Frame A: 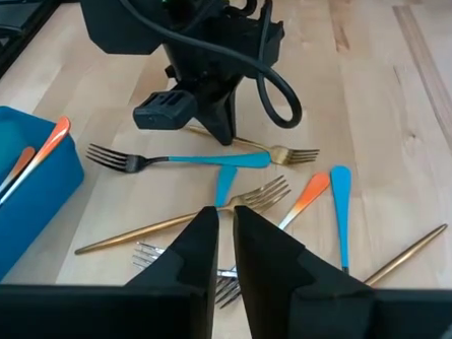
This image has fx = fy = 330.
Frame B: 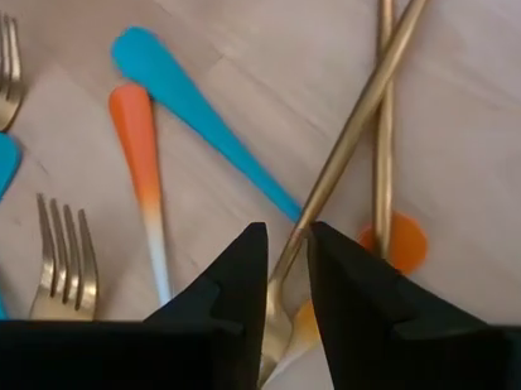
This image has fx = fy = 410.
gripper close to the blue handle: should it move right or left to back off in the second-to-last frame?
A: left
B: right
A
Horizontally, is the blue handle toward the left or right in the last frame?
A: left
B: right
A
